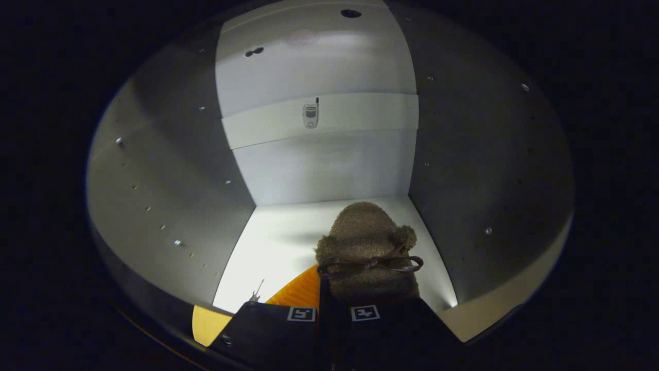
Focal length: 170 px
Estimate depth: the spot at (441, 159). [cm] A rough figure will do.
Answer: 19
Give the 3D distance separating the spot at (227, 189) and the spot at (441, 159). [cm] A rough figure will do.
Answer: 36
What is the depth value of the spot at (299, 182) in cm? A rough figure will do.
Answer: 33
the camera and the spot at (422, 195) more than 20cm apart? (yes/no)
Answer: Yes
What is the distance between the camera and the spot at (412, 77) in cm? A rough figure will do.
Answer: 19
